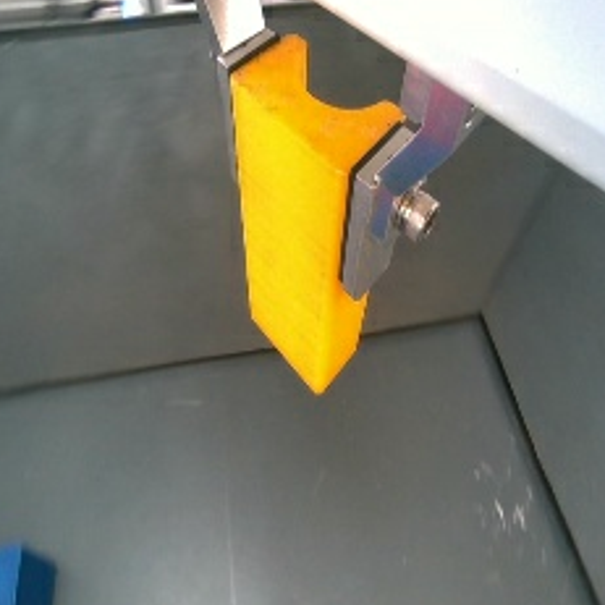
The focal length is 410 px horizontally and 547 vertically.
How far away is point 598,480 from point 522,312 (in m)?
0.113

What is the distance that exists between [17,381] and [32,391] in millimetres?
14

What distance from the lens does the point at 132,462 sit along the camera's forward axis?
1.066 feet

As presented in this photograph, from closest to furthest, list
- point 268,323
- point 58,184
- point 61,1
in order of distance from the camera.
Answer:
point 268,323 < point 58,184 < point 61,1

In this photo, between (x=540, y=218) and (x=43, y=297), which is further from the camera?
(x=540, y=218)

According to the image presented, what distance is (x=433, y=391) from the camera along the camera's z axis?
0.367 m

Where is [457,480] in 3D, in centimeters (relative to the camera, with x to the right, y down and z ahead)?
(12.4, 10.7, 33.4)

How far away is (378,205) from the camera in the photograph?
0.354 ft

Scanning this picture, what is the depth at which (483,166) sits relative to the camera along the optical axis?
37.1cm

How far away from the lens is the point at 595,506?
0.304 metres

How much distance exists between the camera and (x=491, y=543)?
12.35 inches

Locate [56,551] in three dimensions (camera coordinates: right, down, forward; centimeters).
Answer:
(-18.1, 13.8, 29.3)

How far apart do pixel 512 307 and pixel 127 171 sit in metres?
0.347

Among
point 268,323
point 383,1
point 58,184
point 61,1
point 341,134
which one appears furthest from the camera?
point 61,1

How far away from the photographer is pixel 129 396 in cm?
34.9

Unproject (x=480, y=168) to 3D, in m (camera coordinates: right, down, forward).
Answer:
(0.160, -0.090, 0.371)

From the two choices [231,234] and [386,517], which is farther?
[231,234]

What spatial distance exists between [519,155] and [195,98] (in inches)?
11.38

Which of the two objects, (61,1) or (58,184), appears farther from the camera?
(61,1)

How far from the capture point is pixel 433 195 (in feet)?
1.206

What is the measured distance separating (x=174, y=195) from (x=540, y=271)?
12.69 inches

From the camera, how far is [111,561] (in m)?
0.292

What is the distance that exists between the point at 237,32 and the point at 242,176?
1.40 inches
